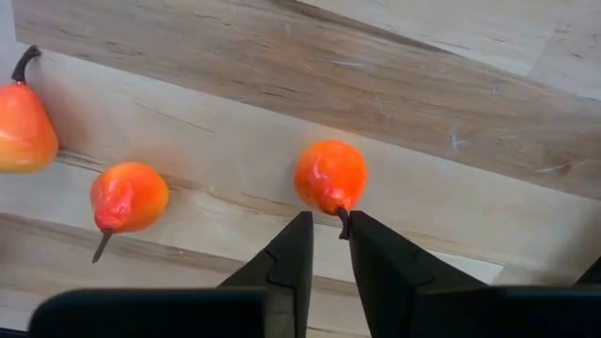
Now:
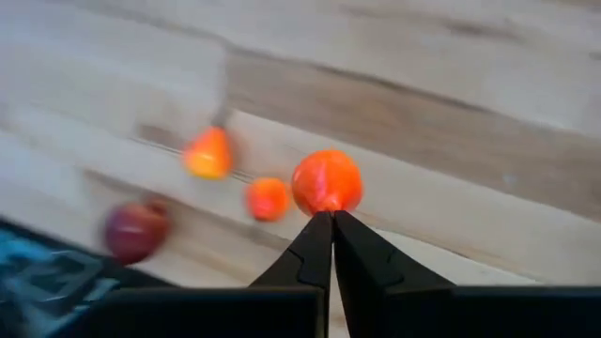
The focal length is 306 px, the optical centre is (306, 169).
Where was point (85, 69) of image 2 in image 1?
out of view
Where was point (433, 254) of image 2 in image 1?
hidden
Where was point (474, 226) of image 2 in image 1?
[415, 207]
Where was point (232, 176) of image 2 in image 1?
[65, 163]
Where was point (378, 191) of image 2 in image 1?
[292, 170]
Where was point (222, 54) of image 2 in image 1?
out of view
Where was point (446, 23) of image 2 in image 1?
out of view
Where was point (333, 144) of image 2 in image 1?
[220, 104]
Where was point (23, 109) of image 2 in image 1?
out of view
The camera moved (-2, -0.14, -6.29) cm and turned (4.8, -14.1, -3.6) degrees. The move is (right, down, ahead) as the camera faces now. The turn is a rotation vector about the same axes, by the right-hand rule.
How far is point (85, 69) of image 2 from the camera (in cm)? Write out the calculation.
Match in image 1: out of view, so can't triangulate
Depth ≈ 22.2 cm
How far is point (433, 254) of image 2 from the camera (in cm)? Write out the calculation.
Match in image 1: hidden, so can't triangulate
Depth ≈ 21.4 cm
